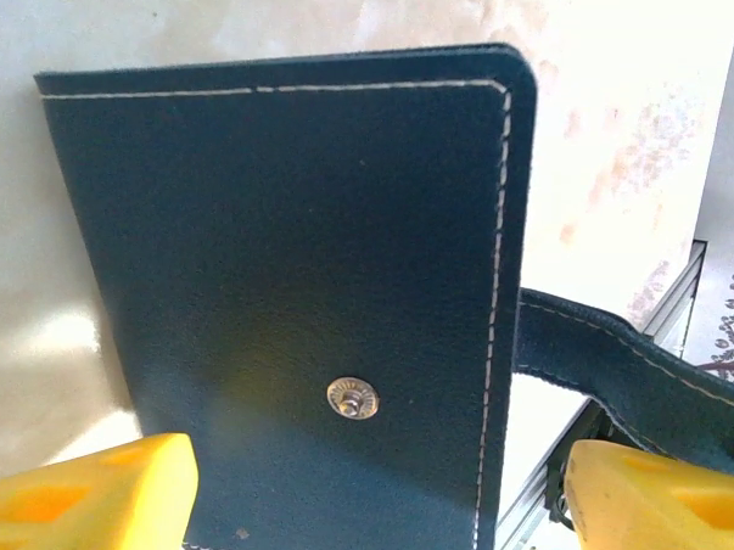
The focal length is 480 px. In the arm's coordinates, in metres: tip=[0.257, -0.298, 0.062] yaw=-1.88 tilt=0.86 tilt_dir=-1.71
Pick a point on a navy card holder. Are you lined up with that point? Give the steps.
Navy card holder: at (302, 235)
Going straight down, the gripper lands at: (381, 461)
Error right in the picture ≈ -0.011 m
Error up in the picture ≈ 0.046 m
Picture right, in the arm's axes = (cos(yaw), sin(yaw)) = (cos(-1.88), sin(-1.88)) = (-0.304, -0.953)
Picture up, in the arm's axes = (-sin(yaw), cos(yaw)) = (0.953, -0.304)
Move = error right · picture right + error up · picture up = -0.011 · (-0.304, -0.953) + 0.046 · (0.953, -0.304) = (0.047, -0.004) m
Goal = tip + move = (0.257, -0.298) + (0.047, -0.004) = (0.304, -0.302) m
Length of the move = √(0.047² + (-0.004)²) = 0.047 m
Lined up (within 0.02 m)? 0.047 ≥ 0.02, so no
